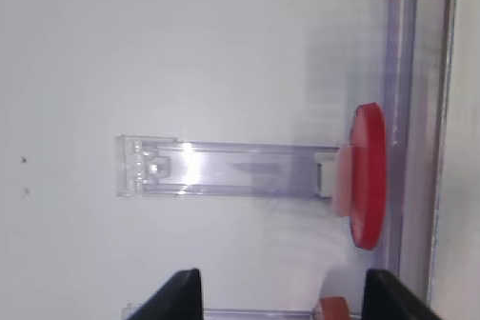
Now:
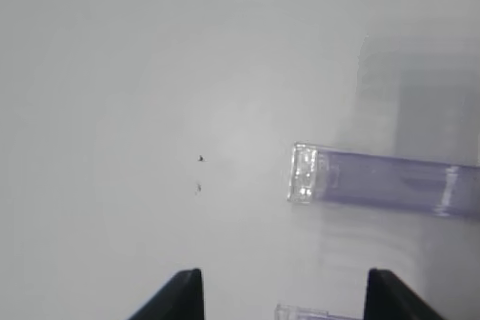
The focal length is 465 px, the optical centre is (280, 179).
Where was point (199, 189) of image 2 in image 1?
[27, 192]
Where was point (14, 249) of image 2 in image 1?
out of view
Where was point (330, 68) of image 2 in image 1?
[144, 56]
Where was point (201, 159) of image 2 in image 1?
[24, 160]
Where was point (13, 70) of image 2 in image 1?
out of view
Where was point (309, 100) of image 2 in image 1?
[127, 90]
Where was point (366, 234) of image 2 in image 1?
[202, 223]
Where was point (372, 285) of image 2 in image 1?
on the gripper
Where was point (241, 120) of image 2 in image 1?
[59, 116]
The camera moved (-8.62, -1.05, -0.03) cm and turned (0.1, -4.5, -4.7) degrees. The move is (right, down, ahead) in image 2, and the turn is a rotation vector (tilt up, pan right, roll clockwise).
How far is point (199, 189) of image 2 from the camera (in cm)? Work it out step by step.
Same point in image 1: (27, 192)
Lens distortion: small
With the camera's turn undone = (27, 192) rotated by (-0.1, 4.5, 4.7) degrees = (72, 174)
Disparity in x = 72 - 199 = -127 px
Pixels from centre = 72 - 280 = -208 px
Depth = (focal length · move right - pixels from centre · move ahead) / disparity = (465 · (-8.62) - (-208) · (-0.03)) / (-127) = (-4008.3 - 6.24) / (-127) = -4014.54 / (-127) = 31.6 cm
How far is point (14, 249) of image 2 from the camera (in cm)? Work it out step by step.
Same point in image 1: out of view, so can't triangulate
Depth ≈ 33.7 cm
